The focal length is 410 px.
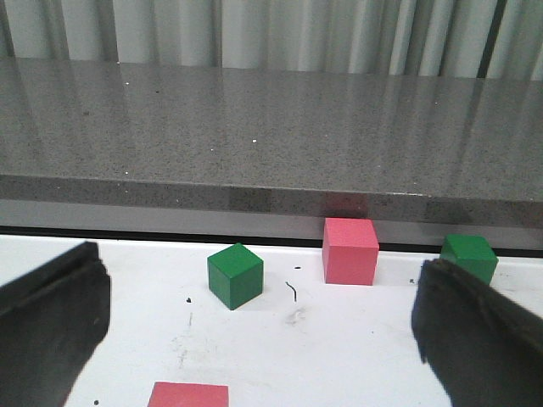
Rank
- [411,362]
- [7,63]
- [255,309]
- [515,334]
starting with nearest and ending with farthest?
[515,334]
[411,362]
[255,309]
[7,63]

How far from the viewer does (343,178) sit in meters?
0.57

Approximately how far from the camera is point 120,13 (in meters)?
1.05

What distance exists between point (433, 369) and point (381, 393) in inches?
13.81

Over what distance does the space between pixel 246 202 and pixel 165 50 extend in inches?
28.35

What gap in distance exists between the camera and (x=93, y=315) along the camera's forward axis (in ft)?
0.29

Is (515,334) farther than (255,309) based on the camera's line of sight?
No

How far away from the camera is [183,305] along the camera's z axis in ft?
1.60

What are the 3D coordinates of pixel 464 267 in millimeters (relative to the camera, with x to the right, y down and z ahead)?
(235, 101, 512)

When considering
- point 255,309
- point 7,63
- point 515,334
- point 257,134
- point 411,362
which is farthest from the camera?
point 7,63

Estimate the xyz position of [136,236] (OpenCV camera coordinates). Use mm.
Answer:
(-196, 74, 602)

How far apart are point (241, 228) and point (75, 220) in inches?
9.27

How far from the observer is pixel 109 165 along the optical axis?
586 mm

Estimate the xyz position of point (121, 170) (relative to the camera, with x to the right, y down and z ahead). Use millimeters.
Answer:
(-207, -19, 574)

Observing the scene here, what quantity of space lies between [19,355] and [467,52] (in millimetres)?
1201

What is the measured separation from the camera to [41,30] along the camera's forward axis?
1103mm

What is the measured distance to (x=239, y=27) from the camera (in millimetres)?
1052

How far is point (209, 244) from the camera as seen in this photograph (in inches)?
23.20

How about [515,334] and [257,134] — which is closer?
[515,334]

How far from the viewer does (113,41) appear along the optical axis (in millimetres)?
1129

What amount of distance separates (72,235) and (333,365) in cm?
40.6

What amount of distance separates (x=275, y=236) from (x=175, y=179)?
0.525 ft

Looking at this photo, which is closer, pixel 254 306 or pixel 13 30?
pixel 254 306
